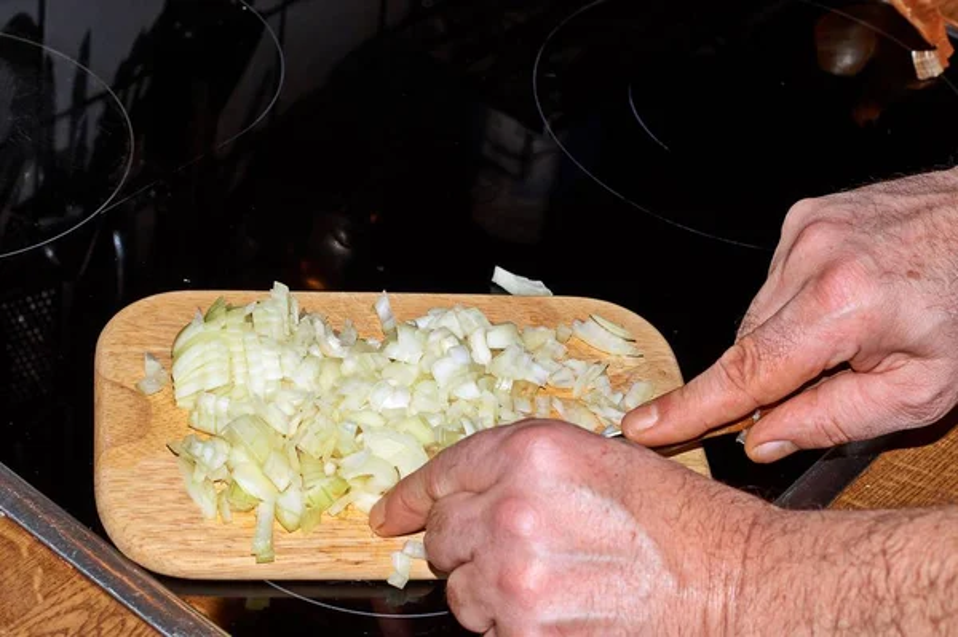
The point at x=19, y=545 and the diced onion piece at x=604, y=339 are 27.8 centimeters apart.
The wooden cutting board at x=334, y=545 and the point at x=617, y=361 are 16.9 centimeters apart.
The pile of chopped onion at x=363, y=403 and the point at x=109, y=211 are 14.1 centimeters apart.
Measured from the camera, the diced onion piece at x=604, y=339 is 87.0 centimeters away.
